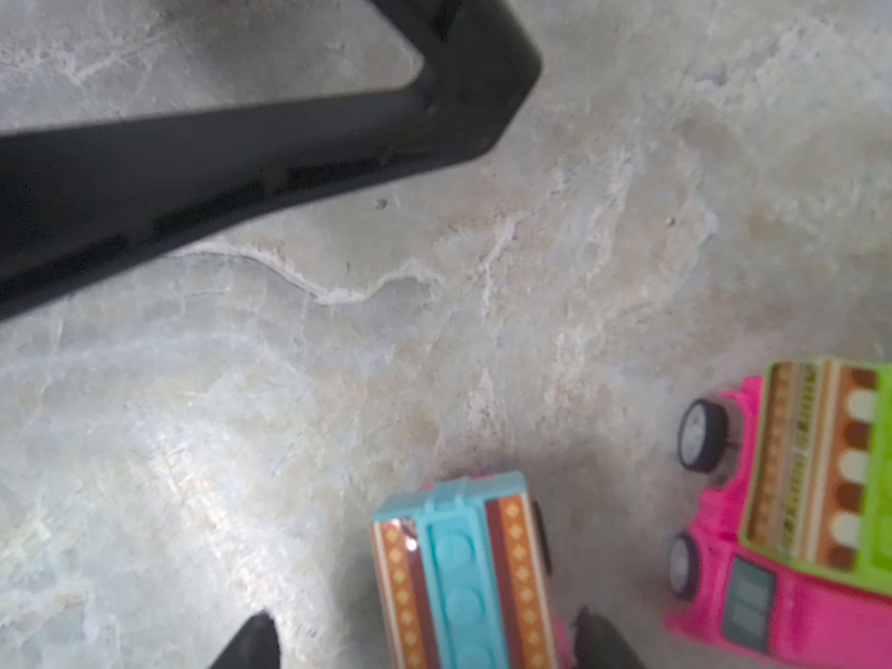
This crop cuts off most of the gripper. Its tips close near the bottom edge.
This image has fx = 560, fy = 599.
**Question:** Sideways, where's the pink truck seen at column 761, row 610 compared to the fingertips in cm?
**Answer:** right 5.2

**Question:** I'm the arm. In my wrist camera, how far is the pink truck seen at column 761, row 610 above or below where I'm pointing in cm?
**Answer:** up 1.3

